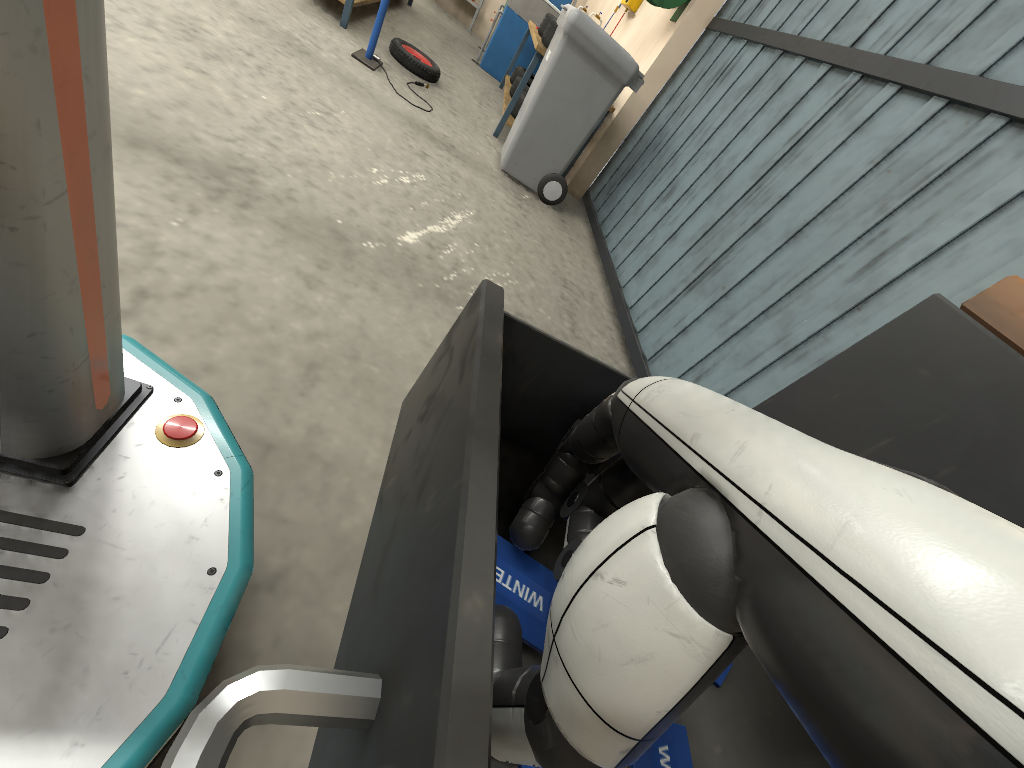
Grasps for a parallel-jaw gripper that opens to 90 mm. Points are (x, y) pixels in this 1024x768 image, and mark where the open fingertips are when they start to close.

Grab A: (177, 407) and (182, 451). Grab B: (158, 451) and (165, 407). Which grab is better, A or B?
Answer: A

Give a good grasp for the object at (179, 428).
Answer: [[179, 458], [183, 401]]

